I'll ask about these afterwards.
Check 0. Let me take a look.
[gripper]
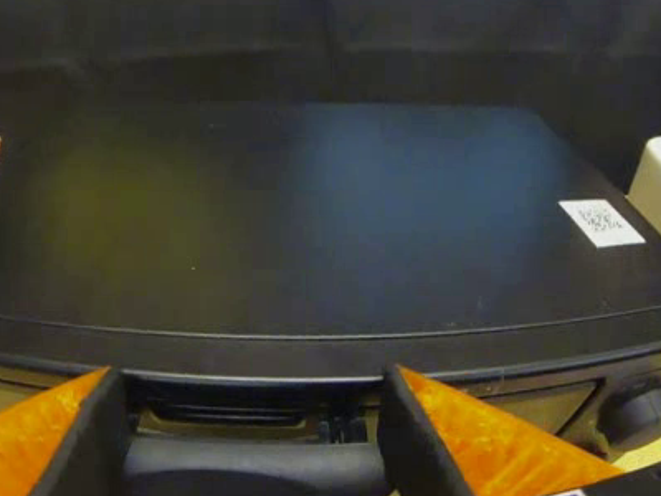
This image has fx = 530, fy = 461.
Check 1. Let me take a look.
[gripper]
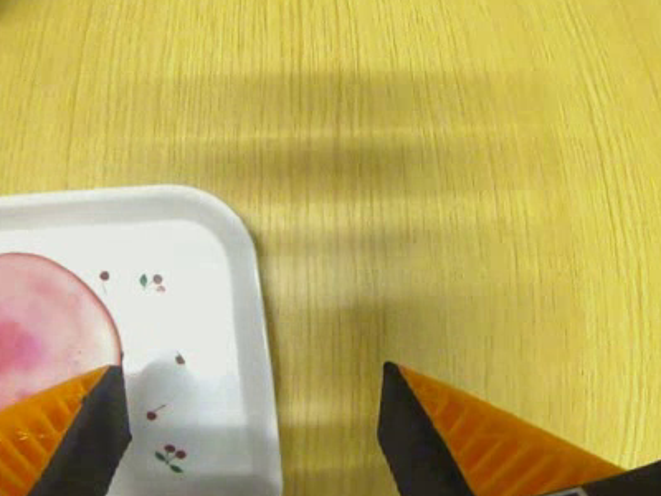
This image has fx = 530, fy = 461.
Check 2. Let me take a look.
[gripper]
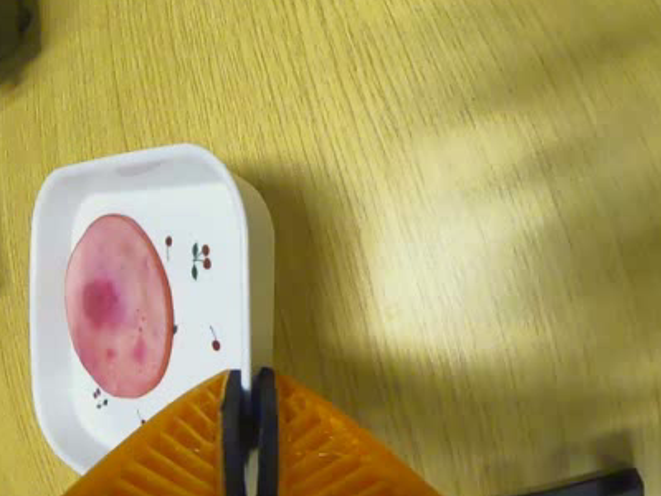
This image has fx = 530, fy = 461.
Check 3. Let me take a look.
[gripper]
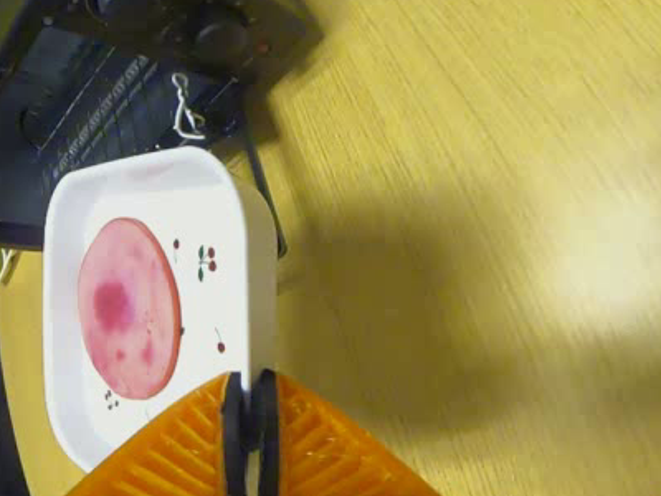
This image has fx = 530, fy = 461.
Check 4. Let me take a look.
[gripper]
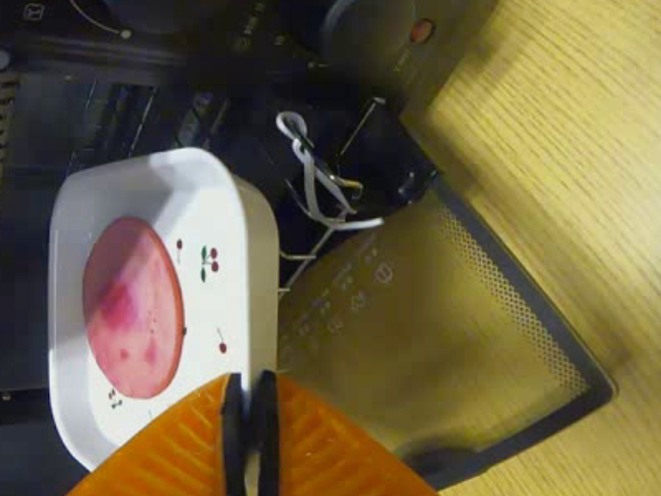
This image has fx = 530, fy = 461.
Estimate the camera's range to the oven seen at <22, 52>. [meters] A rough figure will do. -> 0.11
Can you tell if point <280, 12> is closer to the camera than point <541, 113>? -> yes
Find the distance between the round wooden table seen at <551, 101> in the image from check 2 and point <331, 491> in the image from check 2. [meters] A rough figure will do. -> 0.15
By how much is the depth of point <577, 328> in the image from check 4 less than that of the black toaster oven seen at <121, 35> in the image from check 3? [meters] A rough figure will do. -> 0.08
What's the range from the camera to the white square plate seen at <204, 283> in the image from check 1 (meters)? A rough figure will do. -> 0.18
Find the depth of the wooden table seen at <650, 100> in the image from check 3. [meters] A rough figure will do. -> 0.20
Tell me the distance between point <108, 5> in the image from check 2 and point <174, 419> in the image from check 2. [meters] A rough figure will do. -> 0.26
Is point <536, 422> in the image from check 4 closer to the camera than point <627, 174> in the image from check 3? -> yes
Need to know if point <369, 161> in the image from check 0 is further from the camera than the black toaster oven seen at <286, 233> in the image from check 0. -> yes
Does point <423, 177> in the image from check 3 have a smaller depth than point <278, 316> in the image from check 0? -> no
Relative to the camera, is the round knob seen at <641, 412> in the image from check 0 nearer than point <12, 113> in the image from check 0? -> yes
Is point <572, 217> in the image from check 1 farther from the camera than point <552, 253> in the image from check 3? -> no
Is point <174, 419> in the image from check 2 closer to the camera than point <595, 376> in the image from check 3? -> yes
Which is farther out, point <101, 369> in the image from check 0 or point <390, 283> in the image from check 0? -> point <390, 283> in the image from check 0
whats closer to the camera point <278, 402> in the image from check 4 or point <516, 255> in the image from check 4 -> point <278, 402> in the image from check 4
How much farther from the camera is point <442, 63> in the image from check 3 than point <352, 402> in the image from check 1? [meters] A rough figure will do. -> 0.11
